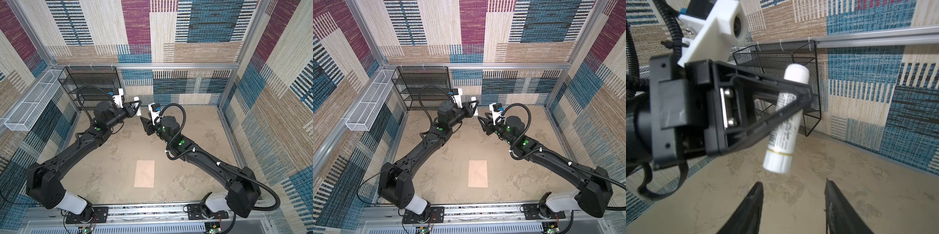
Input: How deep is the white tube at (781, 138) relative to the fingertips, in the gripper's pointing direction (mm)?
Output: 31 mm or so.
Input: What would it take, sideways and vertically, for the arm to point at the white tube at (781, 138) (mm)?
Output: Approximately 10 mm to the left and 21 mm up.
